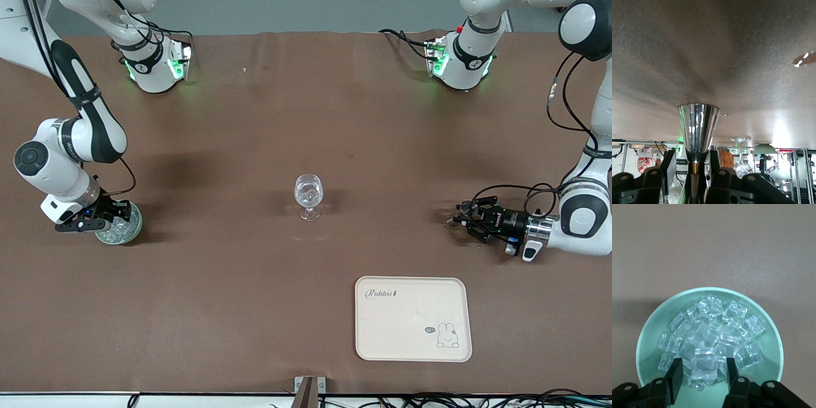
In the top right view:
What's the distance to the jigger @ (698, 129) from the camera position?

0.143 metres

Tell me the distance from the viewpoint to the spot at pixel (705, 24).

0.053 metres

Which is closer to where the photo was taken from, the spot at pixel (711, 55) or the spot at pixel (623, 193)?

The spot at pixel (711, 55)

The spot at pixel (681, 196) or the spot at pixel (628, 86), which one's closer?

The spot at pixel (628, 86)

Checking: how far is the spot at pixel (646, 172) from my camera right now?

0.115 metres

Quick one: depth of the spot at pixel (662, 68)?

0.080 metres

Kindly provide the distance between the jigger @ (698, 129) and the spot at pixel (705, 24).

0.103 metres

